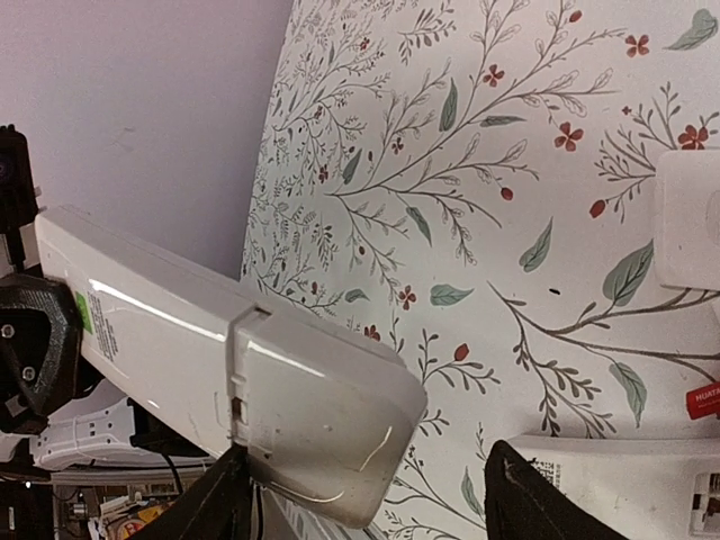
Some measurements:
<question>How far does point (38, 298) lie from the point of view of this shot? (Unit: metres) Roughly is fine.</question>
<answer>roughly 0.10 metres</answer>
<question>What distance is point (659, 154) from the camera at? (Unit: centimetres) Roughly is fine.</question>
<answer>roughly 11 centimetres</answer>
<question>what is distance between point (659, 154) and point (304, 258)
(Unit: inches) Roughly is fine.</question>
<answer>roughly 12 inches</answer>
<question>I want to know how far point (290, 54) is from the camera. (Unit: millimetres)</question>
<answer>roughly 471 millimetres</answer>
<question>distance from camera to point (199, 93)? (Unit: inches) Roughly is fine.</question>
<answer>roughly 20 inches</answer>
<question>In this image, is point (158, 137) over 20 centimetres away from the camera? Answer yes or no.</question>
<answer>yes</answer>
